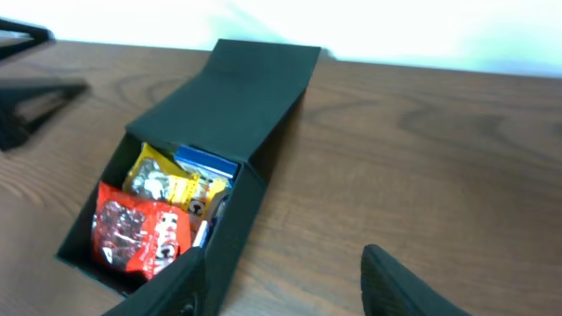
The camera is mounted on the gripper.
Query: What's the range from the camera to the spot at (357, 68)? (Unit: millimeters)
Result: 454 mm.
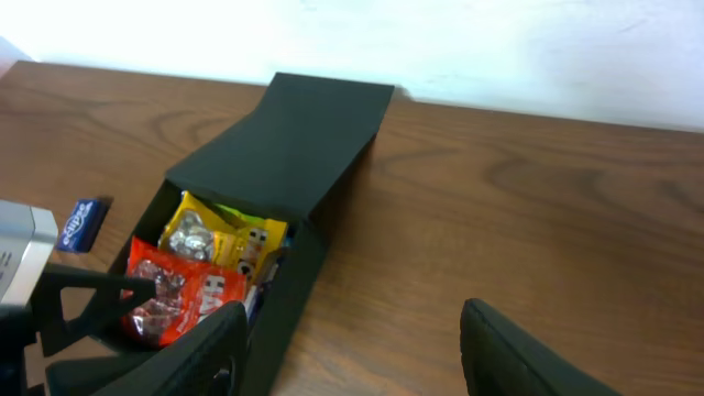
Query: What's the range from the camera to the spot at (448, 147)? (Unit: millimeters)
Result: 437 mm.
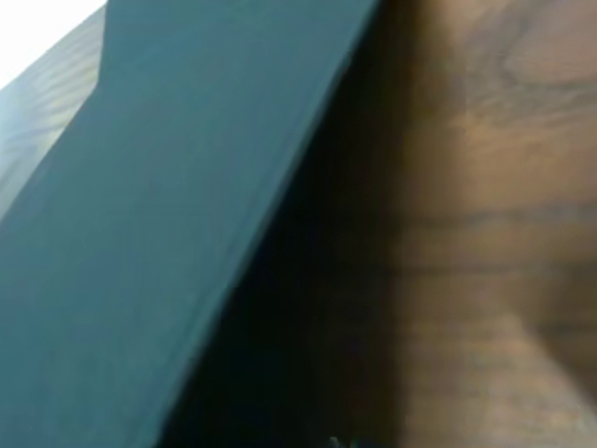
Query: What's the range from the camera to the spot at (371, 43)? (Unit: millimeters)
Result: 169 mm.
